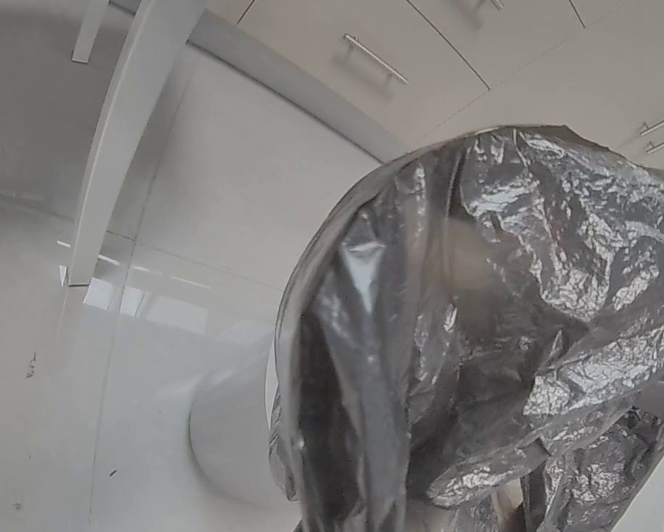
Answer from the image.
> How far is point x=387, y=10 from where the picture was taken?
22.7 inches
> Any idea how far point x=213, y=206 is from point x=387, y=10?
17.3 inches
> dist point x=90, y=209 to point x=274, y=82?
23.8 inches
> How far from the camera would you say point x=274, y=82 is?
30.1 inches
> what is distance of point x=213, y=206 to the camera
22.1 inches
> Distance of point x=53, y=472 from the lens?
11.2 inches
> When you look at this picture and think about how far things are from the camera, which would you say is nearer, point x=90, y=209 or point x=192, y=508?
Point x=90, y=209
